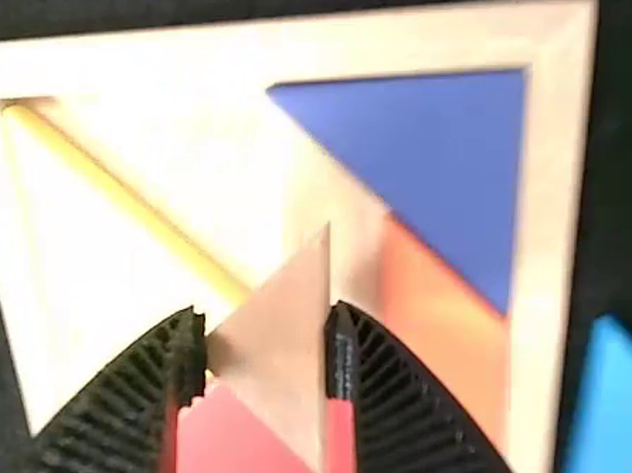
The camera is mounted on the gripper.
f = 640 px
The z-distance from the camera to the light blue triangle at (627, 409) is 150 mm.
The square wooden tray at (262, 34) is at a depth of 128 mm.
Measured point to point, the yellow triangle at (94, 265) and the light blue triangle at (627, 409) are 127 mm apart.
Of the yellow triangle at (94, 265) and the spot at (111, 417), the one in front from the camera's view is the spot at (111, 417).
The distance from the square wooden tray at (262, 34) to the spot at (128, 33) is 28 mm.
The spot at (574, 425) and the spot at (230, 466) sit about 85 mm from each other.
